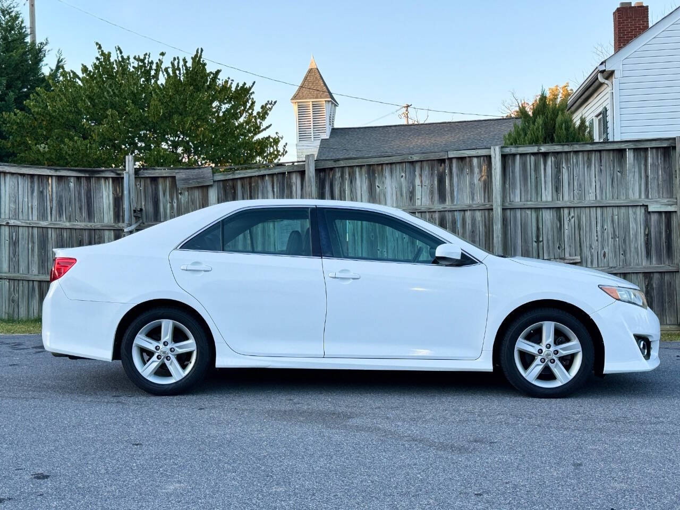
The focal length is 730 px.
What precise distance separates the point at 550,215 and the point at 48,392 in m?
6.13

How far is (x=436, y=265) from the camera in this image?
5688mm

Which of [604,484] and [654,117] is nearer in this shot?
[604,484]

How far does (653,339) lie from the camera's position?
5660mm

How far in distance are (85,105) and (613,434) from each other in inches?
924

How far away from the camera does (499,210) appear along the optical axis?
29.9ft

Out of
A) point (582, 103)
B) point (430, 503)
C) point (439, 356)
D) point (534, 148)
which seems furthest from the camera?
point (582, 103)

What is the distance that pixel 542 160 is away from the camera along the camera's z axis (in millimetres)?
9203

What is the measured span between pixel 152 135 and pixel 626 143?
1871 centimetres

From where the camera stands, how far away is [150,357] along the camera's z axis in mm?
5742

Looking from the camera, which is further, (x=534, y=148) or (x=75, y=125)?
(x=75, y=125)

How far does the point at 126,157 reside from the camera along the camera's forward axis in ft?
33.0

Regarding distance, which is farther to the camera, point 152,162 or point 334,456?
point 152,162

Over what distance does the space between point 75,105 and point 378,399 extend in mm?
22523

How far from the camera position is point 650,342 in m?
5.67

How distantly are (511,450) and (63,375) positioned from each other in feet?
14.0

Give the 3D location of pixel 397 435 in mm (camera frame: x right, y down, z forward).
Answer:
(357, 1121, 4555)

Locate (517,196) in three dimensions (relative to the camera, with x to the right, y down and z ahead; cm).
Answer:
(223, -73, 923)

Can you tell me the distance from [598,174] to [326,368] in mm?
5137

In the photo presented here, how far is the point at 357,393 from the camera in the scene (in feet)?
19.4

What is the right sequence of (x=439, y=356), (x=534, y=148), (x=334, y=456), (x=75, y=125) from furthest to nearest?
(x=75, y=125)
(x=534, y=148)
(x=439, y=356)
(x=334, y=456)

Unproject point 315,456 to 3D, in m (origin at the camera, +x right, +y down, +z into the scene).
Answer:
(-0.14, 1.13, 4.12)

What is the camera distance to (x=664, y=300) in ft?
29.6
